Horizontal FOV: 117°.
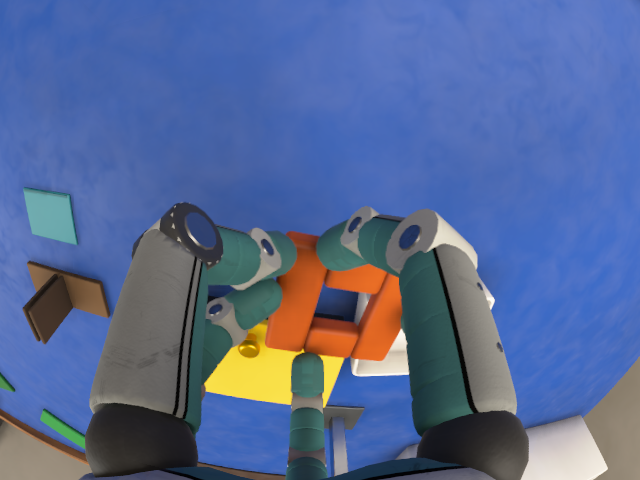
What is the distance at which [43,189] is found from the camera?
24.1 centimetres

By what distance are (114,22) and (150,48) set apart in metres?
0.05

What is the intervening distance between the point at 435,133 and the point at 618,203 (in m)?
0.28

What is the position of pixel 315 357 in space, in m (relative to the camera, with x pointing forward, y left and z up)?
(0.162, 0.002, -0.063)

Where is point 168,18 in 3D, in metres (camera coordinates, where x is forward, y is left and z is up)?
(0.181, 0.117, 0.171)

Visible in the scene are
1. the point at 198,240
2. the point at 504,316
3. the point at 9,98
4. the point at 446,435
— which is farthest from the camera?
the point at 504,316

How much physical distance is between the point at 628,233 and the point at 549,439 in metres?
0.52

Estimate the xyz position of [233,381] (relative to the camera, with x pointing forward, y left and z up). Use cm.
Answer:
(31.4, 9.5, -15.6)

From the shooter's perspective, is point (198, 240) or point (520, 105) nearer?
point (198, 240)

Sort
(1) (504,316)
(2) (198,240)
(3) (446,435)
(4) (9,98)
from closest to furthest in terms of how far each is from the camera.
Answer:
(3) (446,435) < (2) (198,240) < (4) (9,98) < (1) (504,316)

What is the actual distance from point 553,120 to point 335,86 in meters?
0.21

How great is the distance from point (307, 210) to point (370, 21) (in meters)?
0.16

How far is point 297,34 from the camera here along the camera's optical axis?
19.5 centimetres

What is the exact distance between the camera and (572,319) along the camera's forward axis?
1.147 ft

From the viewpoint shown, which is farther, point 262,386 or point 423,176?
point 262,386

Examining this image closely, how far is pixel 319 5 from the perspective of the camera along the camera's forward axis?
0.605ft

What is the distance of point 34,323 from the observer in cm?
23.1

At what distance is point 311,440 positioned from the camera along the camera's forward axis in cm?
13.1

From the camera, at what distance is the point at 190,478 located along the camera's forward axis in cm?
3.0

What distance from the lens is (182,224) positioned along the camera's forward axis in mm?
67

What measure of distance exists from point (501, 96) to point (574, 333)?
396mm

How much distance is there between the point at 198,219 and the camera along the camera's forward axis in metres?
0.07

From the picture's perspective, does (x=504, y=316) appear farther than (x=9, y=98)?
Yes
